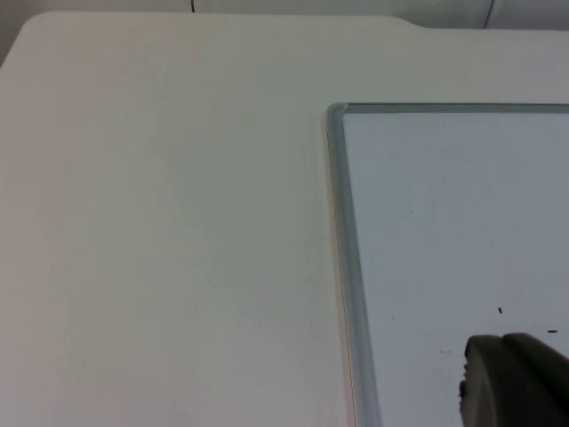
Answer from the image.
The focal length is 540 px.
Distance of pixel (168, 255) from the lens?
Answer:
46.1 cm.
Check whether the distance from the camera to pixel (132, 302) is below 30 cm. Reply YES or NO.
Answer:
NO
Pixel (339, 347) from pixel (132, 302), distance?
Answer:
Looks like 16.4 cm.
